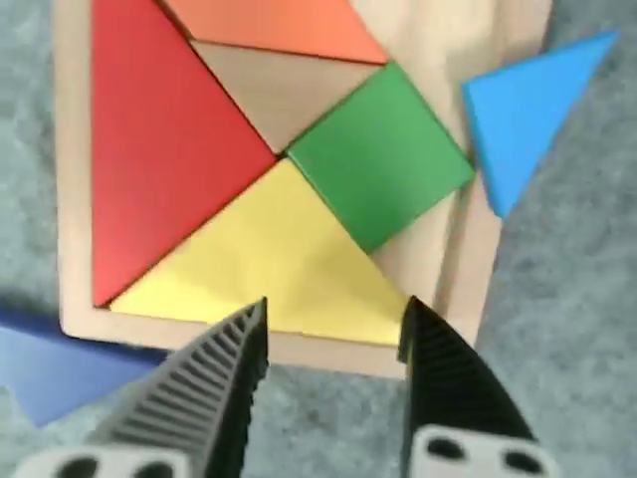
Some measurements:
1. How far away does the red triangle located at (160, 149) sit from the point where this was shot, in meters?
0.124
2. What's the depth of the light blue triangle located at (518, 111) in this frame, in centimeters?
10.9
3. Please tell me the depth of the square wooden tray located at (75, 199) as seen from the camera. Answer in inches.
5.0
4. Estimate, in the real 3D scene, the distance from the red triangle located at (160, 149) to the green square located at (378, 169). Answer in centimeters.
6.0
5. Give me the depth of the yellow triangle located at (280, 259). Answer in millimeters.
131
